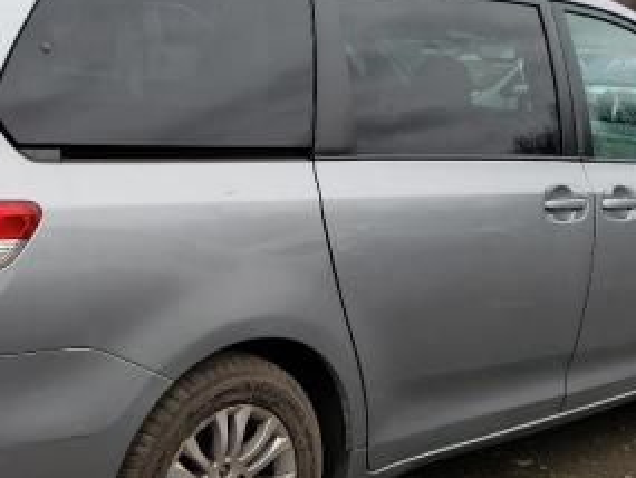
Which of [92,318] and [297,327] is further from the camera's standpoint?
[297,327]

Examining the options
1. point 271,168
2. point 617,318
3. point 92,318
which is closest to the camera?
point 92,318

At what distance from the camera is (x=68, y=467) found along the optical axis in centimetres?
238

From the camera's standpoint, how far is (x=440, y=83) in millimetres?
3311

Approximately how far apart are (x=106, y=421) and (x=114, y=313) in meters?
0.24

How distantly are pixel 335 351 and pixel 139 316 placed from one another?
66 cm

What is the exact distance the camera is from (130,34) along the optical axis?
257cm

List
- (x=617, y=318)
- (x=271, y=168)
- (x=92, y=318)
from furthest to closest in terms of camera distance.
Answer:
(x=617, y=318) > (x=271, y=168) > (x=92, y=318)

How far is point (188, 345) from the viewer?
8.27 feet

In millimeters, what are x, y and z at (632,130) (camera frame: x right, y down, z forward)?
(1095, -377, 4020)

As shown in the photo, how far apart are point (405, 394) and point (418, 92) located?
0.86 m

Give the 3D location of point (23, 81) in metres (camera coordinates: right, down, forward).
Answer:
(-0.63, -0.34, 2.35)

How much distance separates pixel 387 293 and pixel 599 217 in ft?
3.32

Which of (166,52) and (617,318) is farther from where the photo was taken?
(617,318)

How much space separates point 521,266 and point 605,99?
0.84 metres

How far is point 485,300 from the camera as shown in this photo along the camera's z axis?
3.30 metres

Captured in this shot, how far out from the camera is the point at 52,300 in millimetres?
2281

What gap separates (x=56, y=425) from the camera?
2.34 metres

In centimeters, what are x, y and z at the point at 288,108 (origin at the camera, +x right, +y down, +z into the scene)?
(-8, -33, 286)

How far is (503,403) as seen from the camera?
11.5 feet

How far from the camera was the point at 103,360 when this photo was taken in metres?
2.38

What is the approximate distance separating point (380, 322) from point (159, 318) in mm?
756

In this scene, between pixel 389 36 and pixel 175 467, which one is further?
pixel 389 36
